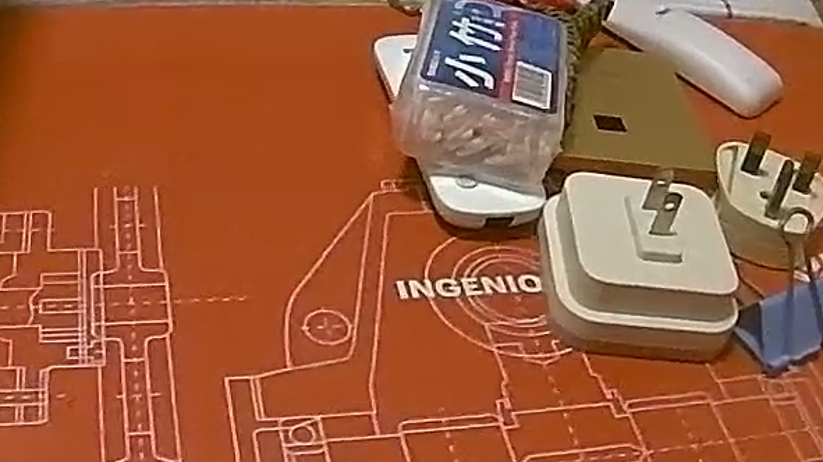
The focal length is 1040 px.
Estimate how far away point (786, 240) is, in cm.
36.3
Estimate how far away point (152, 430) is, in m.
0.286
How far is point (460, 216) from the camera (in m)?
0.356
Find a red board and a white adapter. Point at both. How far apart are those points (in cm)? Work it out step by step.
Red board: at (286, 434), depth ≈ 29.2 cm
White adapter: at (642, 277), depth ≈ 31.6 cm
Difference in the image plane ≈ 11.9 cm
Depth difference = 31.6 − 29.2 = 2.4 cm
Total distance = √(difference in the image plane² + depth difference²) = √(11.9² + 2.4²) = 12.1 cm
